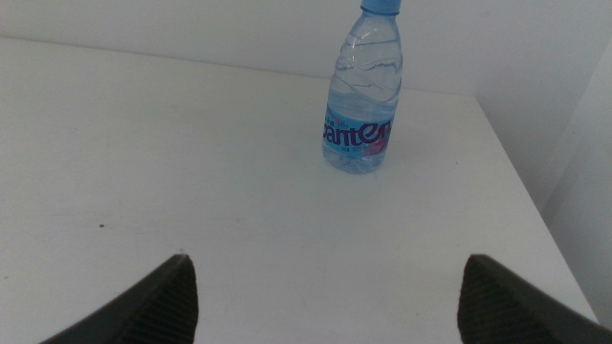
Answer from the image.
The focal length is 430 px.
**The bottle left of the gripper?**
no

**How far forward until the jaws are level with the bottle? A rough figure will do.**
~29 centimeters

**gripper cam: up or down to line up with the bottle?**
up

